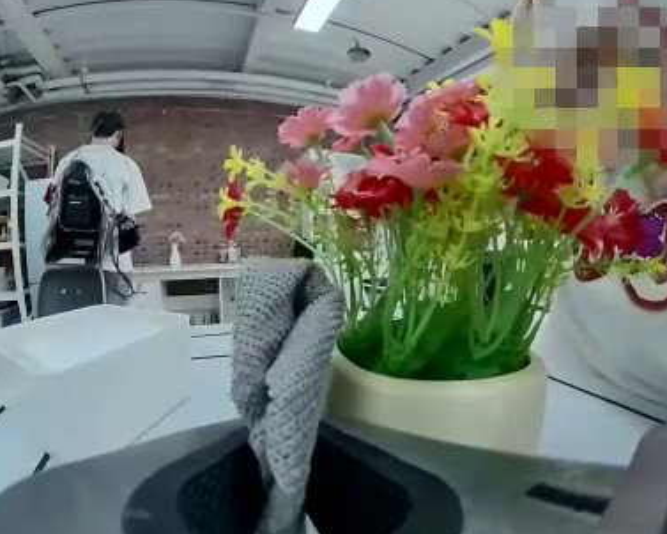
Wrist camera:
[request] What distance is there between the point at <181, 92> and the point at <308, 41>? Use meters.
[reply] 1.4 m
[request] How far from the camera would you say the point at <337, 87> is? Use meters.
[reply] 3.1 m
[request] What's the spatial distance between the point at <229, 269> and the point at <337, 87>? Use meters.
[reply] 2.7 m
